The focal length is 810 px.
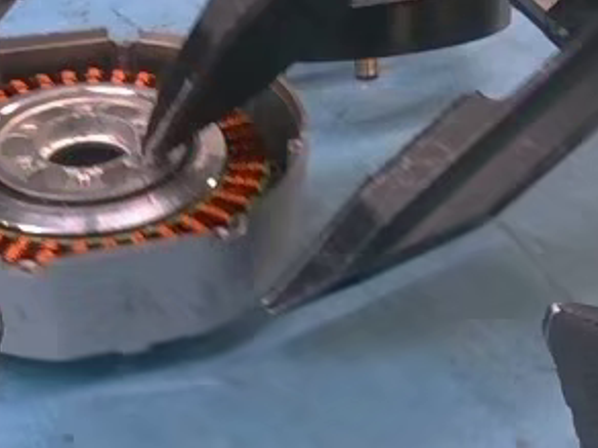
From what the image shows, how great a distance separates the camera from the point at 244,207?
0.16 metres

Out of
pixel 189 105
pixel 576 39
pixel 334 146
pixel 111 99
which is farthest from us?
pixel 334 146

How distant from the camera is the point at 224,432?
0.477 ft

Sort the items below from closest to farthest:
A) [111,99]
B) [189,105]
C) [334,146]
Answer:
[189,105]
[111,99]
[334,146]

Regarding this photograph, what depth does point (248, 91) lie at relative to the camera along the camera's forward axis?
0.554 feet

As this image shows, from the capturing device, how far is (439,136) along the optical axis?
0.15 m

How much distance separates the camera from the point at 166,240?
14.3cm

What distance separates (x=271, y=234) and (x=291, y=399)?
0.03 metres

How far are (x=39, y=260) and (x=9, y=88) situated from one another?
0.07 m

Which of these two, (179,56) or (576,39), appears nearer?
(576,39)

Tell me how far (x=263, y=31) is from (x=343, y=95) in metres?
0.10

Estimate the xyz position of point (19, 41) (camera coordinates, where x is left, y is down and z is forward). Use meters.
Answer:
(0.070, -0.046, 0.199)

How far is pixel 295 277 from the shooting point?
16.0 cm

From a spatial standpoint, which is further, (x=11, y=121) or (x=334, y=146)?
(x=334, y=146)

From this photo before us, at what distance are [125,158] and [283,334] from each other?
0.162 ft

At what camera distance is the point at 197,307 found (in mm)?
151

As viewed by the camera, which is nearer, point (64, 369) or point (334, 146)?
point (64, 369)

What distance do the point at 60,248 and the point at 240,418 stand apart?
4.6 centimetres

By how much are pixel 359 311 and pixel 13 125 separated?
8.6cm

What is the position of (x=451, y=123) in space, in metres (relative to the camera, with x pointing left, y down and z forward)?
(-0.026, -0.017, 0.147)

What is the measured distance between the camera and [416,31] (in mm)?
222

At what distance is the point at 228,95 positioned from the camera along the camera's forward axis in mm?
166

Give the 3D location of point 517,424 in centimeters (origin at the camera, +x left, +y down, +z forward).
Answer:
(-4.0, 3.8, 15.4)
